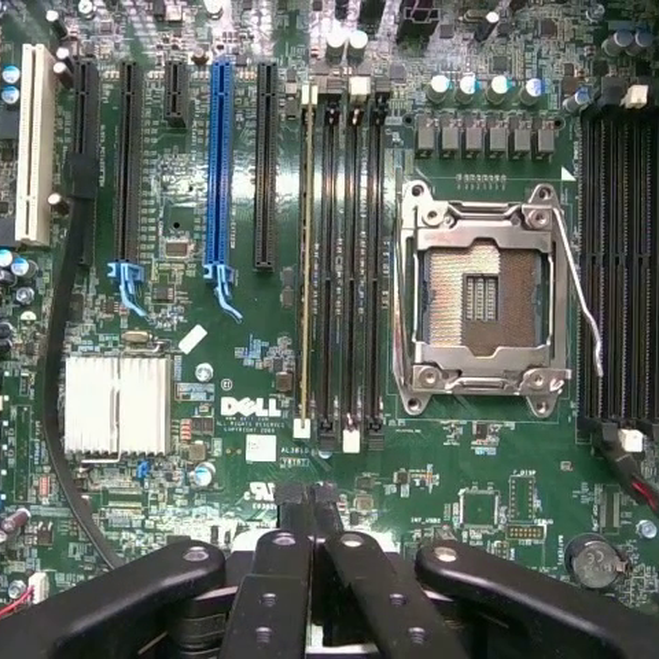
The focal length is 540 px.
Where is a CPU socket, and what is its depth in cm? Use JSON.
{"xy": [481, 271], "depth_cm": 23.5}
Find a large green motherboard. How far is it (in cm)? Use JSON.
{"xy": [496, 472], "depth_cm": 23.6}
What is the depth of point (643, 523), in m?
0.23
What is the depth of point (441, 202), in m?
0.23
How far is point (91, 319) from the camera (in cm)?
24.2
